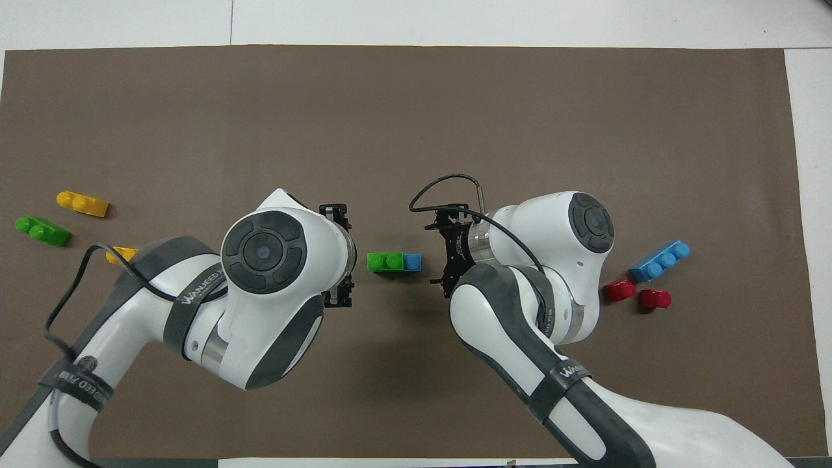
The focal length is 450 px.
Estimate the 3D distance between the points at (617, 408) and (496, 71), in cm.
70.6
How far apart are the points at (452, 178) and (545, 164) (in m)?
0.185
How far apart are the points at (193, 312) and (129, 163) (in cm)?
64.8
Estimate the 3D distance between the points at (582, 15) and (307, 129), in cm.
60.5
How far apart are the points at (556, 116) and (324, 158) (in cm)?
46.7
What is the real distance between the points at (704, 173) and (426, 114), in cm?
56.0
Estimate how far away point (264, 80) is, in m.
0.889
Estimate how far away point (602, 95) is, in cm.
88.7
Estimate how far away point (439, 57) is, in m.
0.894
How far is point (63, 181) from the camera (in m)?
0.878
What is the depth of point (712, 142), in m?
0.879
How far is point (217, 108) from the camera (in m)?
0.883
